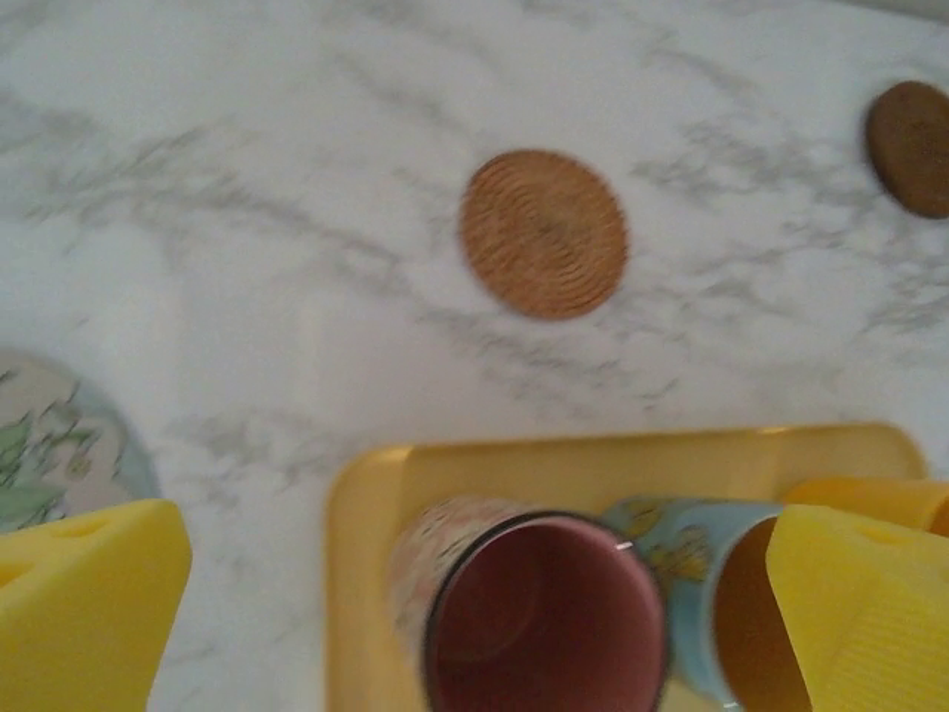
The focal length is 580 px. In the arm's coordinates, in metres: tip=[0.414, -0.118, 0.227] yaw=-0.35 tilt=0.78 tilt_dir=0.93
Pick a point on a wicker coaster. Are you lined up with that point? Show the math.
Wicker coaster: at (541, 218)
Spot straight below the gripper: (363, 499)
Gap right in the image ≈ 0.095 m
Gap up in the image ≈ 0.165 m
Image right, in the arm's axes = (cos(yaw), sin(yaw)) = (cos(-0.35), sin(-0.35)) = (0.939, -0.343)
Image up, in the arm's axes = (-sin(yaw), cos(yaw)) = (0.343, 0.939)
Move = gap right × image right + gap up × image up = 0.095 × (0.939, -0.343) + 0.165 × (0.343, 0.939) = (0.146, 0.122) m
Goal = tip + move = (0.414, -0.118) + (0.146, 0.122) = (0.560, 0.004) m
Distance to move = √(0.146² + 0.122²) = 0.190 m
Lined up (within 0.02 m)? 0.190 ≥ 0.02, so no
